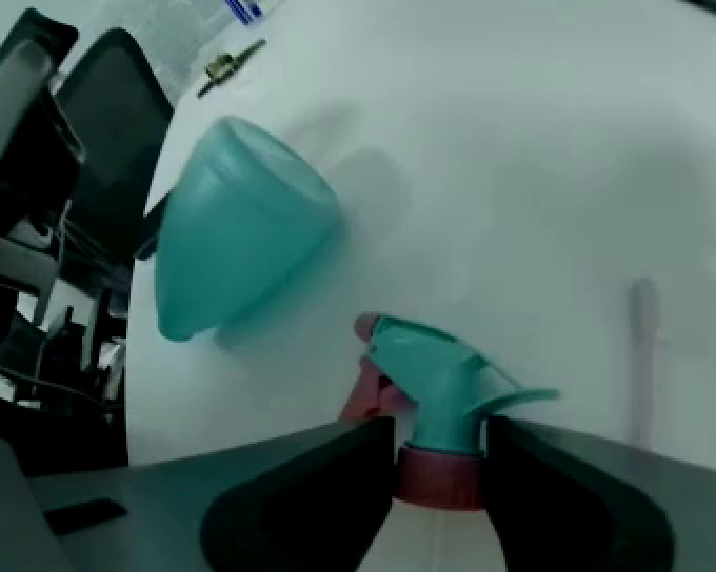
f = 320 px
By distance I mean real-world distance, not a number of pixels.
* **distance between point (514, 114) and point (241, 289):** 186 millimetres
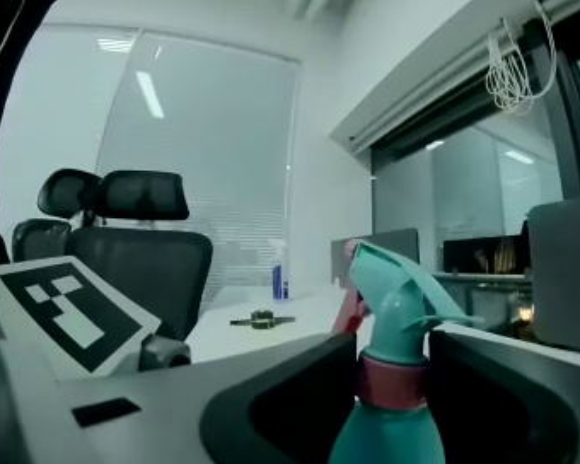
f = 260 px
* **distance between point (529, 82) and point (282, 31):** 1817 millimetres
